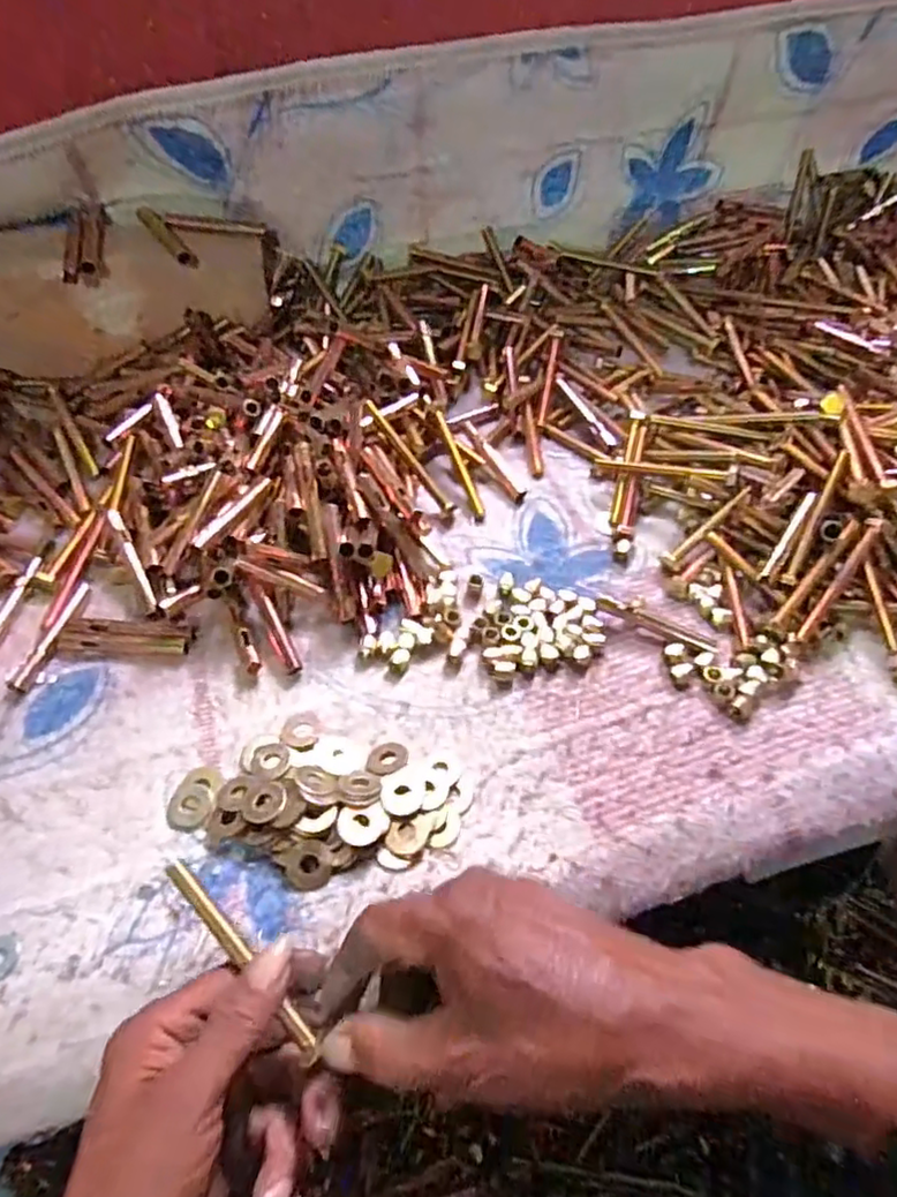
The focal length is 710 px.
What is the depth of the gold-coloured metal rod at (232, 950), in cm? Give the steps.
Edge pixels: (172, 863), (317, 1058)
Physical size ≈ 10.6 cm
Size in the image = √((317 − 172)² + (1058 − 863)²) = 243 px
Depth = focal length × physical size / size in the image = 710 × 10.6 / 243 = 31.0 cm
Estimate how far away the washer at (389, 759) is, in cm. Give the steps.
Edge pixels: (366, 759), (408, 759)
Physical size ≈ 2.5 cm
Size in the image = 408 − 366 = 42 px
Depth = focal length × physical size / size in the image = 710 × 2.5 / 42 = 42.3 cm
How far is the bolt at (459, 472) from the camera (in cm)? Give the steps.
Edge pixels: (438, 410), (482, 521)
Physical size ≈ 9.5 cm
Size in the image = √((482 − 438)² + (521 − 410)²) = 119 px
Depth = focal length × physical size / size in the image = 710 × 9.5 / 119 = 56.7 cm
